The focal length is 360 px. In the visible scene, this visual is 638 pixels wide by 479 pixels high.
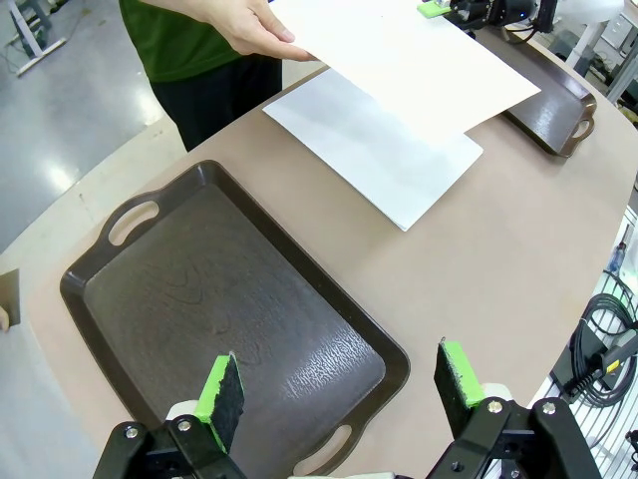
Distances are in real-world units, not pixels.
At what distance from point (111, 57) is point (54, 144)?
2.353 ft

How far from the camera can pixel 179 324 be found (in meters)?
0.411

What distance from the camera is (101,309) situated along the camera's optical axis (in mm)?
411

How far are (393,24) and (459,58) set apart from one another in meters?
0.091

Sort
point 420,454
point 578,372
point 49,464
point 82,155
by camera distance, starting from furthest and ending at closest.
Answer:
point 82,155
point 49,464
point 578,372
point 420,454

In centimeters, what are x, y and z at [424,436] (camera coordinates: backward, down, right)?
(-37.4, 22.7, 12.5)

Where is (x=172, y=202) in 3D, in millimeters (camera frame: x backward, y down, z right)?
(-469, -59, -201)

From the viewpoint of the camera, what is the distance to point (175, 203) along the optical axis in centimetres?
47.1

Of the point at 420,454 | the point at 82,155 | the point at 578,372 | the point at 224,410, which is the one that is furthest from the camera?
the point at 82,155

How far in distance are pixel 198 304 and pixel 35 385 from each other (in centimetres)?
130.0

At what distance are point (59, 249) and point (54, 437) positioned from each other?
0.805 m

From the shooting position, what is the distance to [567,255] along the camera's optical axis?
475mm

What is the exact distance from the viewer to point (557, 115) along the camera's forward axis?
23.14 inches

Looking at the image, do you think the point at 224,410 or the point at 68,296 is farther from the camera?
the point at 68,296

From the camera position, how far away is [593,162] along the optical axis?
55.8cm

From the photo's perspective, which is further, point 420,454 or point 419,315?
point 419,315

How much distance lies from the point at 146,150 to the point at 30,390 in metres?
1.206

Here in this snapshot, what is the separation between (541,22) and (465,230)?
33.3 cm

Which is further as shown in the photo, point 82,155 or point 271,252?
point 82,155

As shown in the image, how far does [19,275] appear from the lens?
4.076ft

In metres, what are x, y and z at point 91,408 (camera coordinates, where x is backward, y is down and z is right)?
(-0.364, 0.210, -0.291)

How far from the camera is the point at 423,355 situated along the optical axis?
1.355 ft

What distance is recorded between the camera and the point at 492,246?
47.4cm
